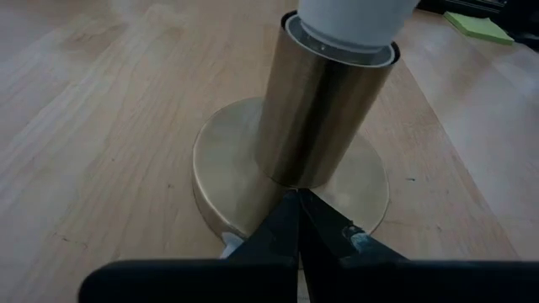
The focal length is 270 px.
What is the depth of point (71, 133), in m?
0.154
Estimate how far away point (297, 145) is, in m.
0.106
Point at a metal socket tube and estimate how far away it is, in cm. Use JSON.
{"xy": [326, 79], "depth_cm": 8.6}
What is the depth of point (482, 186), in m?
0.201
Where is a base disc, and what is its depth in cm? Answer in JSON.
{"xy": [238, 194], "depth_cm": 12.0}
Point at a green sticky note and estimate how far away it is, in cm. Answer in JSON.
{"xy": [477, 28], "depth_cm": 45.6}
